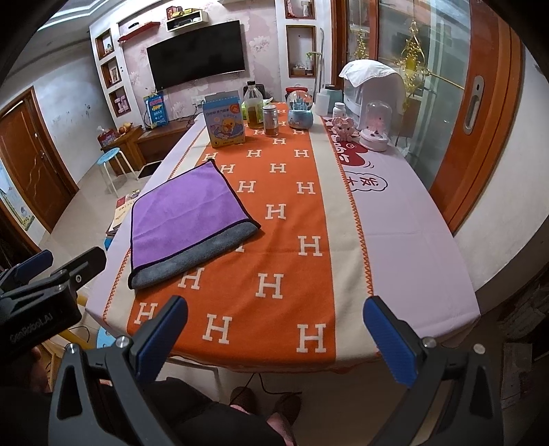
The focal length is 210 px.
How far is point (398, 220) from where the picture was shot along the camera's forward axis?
0.428m

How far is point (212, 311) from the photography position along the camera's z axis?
1.072 ft

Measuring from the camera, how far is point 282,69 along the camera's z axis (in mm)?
1688

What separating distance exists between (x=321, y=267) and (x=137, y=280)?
0.353 metres

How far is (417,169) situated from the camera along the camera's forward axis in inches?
29.26

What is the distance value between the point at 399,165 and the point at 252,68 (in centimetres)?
206.5

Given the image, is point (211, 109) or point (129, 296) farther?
point (211, 109)

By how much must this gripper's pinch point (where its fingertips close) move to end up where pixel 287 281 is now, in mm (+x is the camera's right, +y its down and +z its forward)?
(19, 42, 225)

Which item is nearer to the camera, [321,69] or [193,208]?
[193,208]

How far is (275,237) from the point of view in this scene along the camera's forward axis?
1.368ft

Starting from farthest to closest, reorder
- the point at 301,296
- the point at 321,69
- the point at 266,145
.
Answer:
1. the point at 321,69
2. the point at 266,145
3. the point at 301,296

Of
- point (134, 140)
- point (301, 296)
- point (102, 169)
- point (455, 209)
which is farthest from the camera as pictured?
point (134, 140)

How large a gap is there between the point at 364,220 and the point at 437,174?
0.329 m

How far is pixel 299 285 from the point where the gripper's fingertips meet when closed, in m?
0.228

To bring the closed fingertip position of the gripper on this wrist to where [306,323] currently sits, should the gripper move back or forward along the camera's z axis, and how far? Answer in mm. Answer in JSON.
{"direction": "forward", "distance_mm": 176}

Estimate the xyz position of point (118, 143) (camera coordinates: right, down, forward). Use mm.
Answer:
(-1869, -1107, 1802)

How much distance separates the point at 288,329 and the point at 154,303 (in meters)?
0.251

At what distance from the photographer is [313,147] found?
641 mm

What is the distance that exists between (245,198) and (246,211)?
1.74 inches

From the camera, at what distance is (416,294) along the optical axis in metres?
0.314

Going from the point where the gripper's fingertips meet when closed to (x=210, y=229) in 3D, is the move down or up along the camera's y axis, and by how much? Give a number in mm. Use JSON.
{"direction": "up", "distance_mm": 50}

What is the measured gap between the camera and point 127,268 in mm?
387

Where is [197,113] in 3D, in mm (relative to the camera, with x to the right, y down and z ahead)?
(-943, -1491, 2106)

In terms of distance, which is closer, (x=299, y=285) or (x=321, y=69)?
(x=299, y=285)

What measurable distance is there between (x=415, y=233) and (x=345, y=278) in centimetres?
22.0

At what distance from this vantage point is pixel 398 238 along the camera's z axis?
0.396m

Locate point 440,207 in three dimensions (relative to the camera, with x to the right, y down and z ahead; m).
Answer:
(0.469, -0.082, 0.460)
